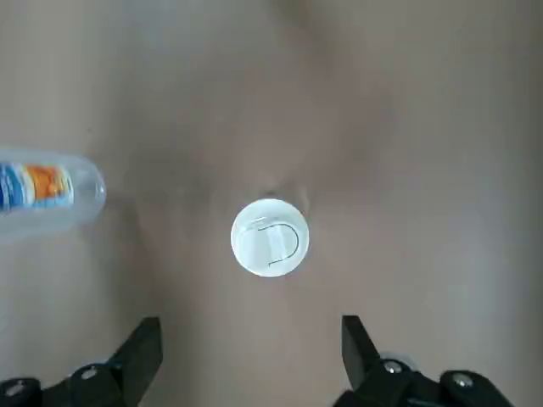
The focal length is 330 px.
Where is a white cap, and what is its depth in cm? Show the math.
Location: (270, 231)
Opposite edges: (231, 237), (308, 237)
Apparent size = 308 - 231 = 77 px
Physical size ≈ 5.3 cm
Distance from the camera = focal length · physical size / apparent size = 330 · 5.3 / 77 = 22.7 cm
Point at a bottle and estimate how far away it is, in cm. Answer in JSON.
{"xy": [52, 191], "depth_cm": 35.6}
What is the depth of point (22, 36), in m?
0.456
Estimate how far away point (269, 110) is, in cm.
45.8
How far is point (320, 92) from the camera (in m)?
0.457
